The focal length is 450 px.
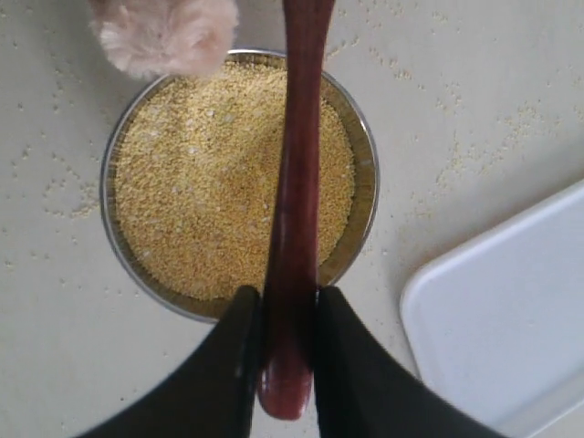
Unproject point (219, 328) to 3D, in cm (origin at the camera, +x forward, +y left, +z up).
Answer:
(9.3, 1.5, -2.6)

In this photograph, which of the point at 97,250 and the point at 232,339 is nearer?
the point at 232,339

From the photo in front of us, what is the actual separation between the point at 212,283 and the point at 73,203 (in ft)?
0.310

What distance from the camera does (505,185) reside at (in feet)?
1.127

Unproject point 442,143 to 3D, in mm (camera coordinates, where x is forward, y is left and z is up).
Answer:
(321, -108, 40)

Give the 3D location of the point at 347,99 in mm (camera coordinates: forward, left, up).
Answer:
(235, -30, 52)

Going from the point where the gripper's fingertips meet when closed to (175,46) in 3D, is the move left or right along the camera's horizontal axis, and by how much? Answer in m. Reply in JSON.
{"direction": "left", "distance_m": 0.035}

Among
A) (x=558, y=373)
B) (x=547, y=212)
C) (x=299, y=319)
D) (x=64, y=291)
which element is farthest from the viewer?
(x=558, y=373)

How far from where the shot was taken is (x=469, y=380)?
0.367m

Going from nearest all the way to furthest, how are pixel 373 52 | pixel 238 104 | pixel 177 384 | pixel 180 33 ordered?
pixel 177 384 → pixel 180 33 → pixel 238 104 → pixel 373 52

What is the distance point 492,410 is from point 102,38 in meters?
0.400

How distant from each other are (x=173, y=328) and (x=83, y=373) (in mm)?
59

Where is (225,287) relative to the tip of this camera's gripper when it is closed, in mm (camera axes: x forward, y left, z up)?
(126, 35, -16)

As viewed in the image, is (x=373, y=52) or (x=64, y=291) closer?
(x=64, y=291)

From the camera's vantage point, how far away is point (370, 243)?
1.049 feet

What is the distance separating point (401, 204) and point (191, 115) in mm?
167

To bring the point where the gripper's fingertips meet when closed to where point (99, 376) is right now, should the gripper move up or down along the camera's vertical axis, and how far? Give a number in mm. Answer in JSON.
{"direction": "down", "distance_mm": 77}

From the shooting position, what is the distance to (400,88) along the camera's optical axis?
0.304 metres

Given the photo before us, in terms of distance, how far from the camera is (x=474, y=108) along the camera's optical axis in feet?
1.060

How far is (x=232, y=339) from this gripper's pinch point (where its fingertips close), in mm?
34

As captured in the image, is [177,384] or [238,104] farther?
[238,104]

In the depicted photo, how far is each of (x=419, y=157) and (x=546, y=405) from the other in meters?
0.258

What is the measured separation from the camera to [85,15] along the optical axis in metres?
0.244

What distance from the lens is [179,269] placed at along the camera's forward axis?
0.232 meters

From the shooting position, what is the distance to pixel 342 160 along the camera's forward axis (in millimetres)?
252

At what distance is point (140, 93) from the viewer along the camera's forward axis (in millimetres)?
208

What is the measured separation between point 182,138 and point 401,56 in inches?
6.35
